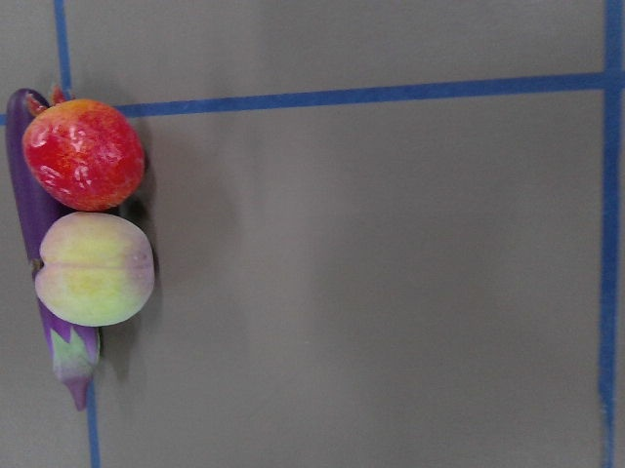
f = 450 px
- pixel <176, 314> camera depth: 36.2 centimeters.
- pixel <362, 148> camera distance: 30.8 centimeters.
- dist pixel <176, 314> to pixel <137, 243>: 7.2 centimeters.
- measured depth of pixel <137, 243>: 32.4 centimeters.
- pixel <326, 193> z-depth: 31.8 centimeters.
- depth to pixel <575, 112>: 27.2 centimeters.
- pixel <476, 254> camera depth: 29.6 centimeters.
